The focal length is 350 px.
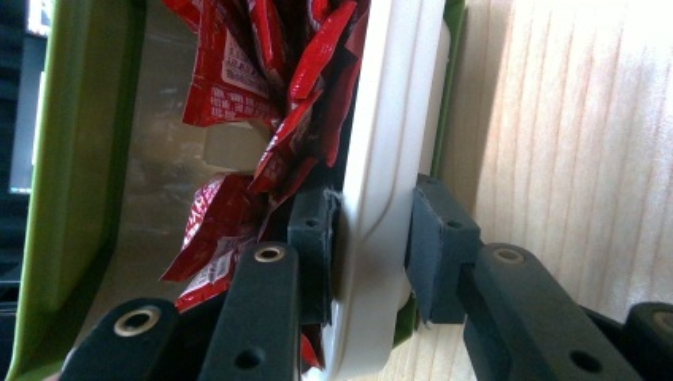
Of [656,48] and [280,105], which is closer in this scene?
[656,48]

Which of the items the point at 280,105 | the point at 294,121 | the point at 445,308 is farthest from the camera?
the point at 280,105

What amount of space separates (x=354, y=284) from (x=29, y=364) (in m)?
0.084

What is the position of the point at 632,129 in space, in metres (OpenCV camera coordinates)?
(0.076, -0.016, 0.087)

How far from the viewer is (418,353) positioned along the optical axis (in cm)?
14.6

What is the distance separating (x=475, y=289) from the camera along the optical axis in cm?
6.6

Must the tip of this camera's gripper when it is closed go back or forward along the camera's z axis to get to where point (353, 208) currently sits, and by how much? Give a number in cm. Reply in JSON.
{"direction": "back", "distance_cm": 2.6}

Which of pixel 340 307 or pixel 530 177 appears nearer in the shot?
pixel 340 307

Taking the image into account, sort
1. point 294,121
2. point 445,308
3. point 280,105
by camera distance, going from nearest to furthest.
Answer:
point 445,308, point 294,121, point 280,105

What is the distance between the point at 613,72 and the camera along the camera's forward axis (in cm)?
9.2

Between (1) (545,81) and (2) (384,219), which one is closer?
(2) (384,219)

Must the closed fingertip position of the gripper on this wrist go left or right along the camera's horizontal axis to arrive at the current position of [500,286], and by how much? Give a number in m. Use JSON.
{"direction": "right", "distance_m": 0.020}

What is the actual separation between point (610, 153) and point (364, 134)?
6.6 centimetres

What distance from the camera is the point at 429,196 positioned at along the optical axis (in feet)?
0.280

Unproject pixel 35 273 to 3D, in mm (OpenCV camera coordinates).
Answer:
(-76, 21, 86)

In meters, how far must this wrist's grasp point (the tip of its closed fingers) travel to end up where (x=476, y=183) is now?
0.046

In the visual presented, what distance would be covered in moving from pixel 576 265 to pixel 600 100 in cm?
4.6

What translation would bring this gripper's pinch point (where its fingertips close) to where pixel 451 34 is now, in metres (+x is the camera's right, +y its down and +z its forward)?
(0.036, -0.070, 0.024)

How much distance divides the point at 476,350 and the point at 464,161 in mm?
84

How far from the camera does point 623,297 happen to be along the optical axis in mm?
85

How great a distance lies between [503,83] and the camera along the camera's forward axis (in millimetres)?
122

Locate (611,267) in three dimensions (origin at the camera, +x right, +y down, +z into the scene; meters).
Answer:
(0.071, 0.020, 0.088)

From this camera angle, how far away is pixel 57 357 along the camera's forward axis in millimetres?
87

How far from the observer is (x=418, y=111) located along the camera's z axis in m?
0.090

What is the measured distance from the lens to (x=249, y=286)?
0.206 ft

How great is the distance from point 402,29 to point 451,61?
0.201 feet

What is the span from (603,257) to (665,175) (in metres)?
0.024
